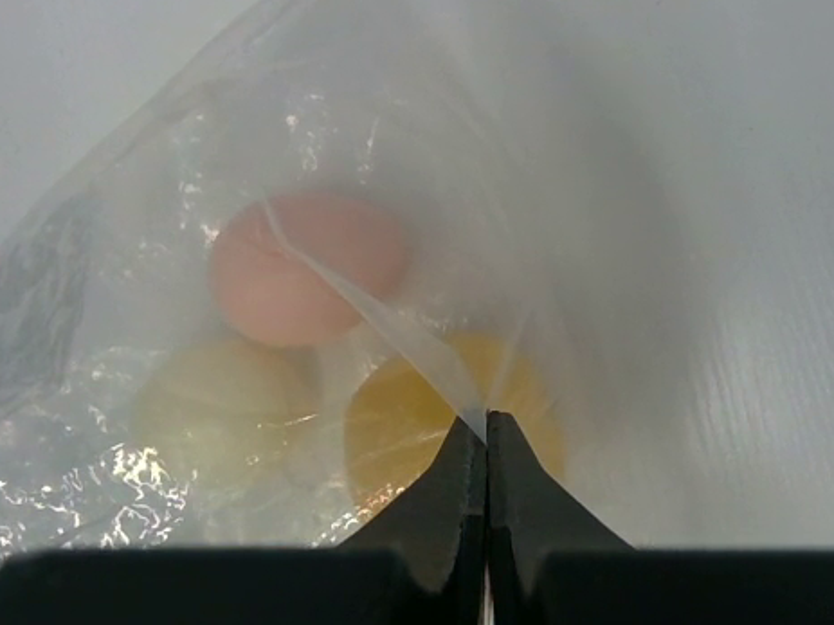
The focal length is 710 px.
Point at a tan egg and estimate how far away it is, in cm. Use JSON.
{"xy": [226, 409], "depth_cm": 24.8}
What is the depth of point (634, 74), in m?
0.212
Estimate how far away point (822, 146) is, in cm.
20.3
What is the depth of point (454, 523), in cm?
8.8
